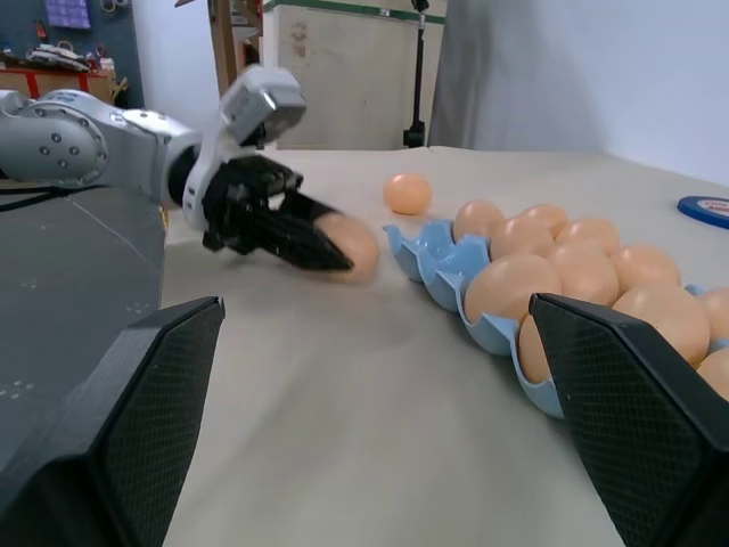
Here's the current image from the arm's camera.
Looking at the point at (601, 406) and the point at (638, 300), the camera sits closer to the point at (601, 406).
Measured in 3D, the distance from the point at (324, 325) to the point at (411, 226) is 197 mm.
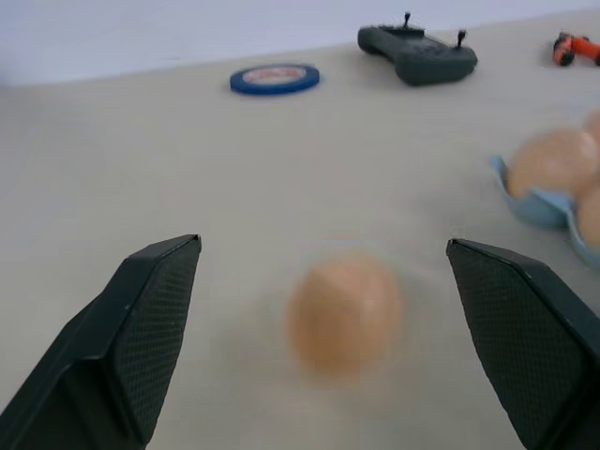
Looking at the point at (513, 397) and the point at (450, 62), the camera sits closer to the point at (513, 397).
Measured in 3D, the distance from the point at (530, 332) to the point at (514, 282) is 10 mm.
